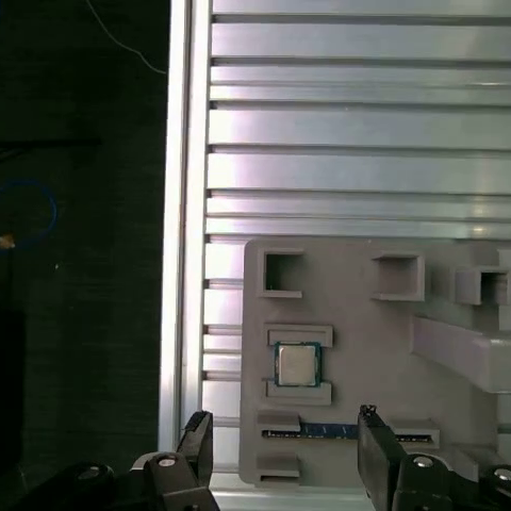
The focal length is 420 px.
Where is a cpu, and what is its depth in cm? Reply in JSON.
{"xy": [296, 363], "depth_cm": 34.5}
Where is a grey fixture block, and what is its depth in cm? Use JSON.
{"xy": [367, 331], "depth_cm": 35.8}
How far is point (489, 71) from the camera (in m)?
0.371
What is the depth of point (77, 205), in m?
1.243
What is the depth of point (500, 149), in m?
0.369
